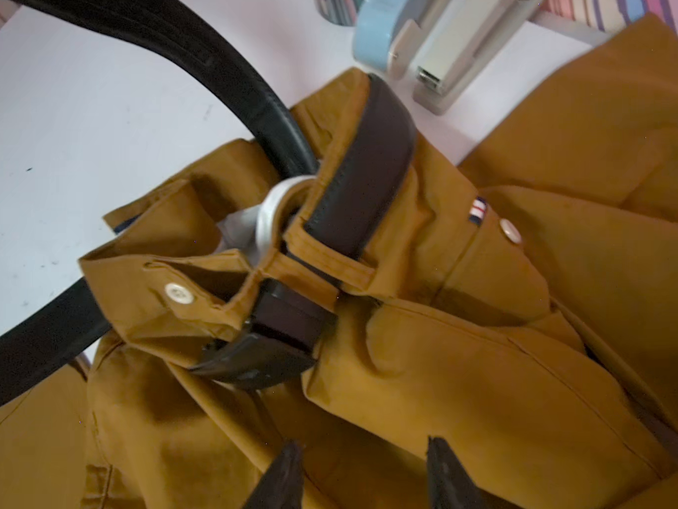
what depth is the point at (288, 240) at
No need to be exact.
Answer:
17 cm
what depth is the point at (511, 469) at
No need to be exact.
Answer:
15 cm
what depth is the point at (301, 59) at
No need to be exact.
Answer:
33 cm
